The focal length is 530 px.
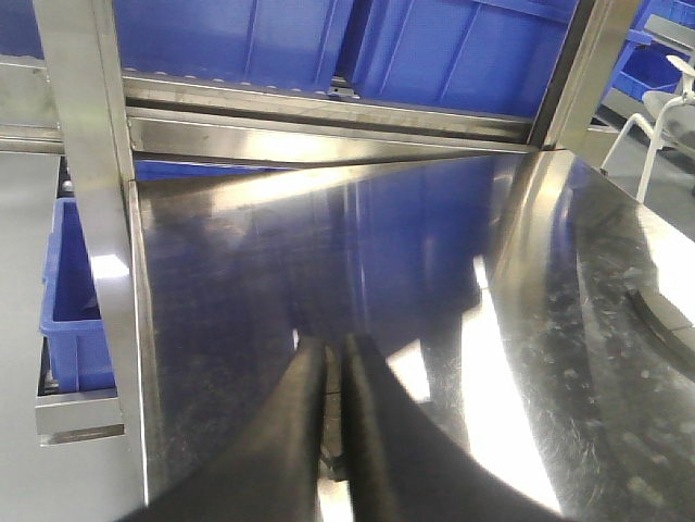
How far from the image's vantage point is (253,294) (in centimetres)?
47.2

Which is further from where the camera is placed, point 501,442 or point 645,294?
point 645,294

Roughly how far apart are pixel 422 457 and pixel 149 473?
30.8 cm

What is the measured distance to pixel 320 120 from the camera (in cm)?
69.3

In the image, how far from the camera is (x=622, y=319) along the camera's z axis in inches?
19.75

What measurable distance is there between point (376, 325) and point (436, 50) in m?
0.45

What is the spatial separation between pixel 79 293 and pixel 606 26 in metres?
0.90

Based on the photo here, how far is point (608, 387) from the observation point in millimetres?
430

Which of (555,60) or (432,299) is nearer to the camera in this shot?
(432,299)

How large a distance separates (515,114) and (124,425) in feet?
2.65

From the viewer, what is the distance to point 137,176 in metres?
0.62

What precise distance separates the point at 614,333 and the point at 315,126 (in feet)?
1.32

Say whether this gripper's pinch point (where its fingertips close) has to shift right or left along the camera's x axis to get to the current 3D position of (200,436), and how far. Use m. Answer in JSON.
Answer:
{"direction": "left", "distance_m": 0.089}

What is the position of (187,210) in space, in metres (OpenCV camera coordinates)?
(-0.156, -0.029, 0.568)

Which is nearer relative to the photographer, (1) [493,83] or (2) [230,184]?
(2) [230,184]

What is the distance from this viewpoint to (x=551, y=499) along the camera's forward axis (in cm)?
34.7

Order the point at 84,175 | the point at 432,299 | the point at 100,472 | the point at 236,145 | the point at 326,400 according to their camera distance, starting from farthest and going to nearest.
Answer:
the point at 100,472 > the point at 236,145 > the point at 84,175 > the point at 432,299 > the point at 326,400

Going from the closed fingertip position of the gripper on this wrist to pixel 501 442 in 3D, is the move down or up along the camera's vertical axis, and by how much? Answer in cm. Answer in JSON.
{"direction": "down", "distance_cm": 11.3}

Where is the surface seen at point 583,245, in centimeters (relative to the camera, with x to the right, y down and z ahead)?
(27.5, 0.9, 59.6)

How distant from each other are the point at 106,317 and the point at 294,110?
1.163 ft

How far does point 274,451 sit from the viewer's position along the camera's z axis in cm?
7.3

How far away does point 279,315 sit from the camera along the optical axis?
1.488ft

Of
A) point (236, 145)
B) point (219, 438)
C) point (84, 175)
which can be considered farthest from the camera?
point (236, 145)

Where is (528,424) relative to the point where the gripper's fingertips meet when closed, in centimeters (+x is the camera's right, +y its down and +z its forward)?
(14.0, 10.6, 27.1)

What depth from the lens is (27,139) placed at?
0.59m

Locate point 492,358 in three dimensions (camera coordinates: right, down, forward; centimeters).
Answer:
(12.9, 9.9, 44.0)

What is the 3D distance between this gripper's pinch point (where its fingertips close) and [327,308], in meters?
0.35
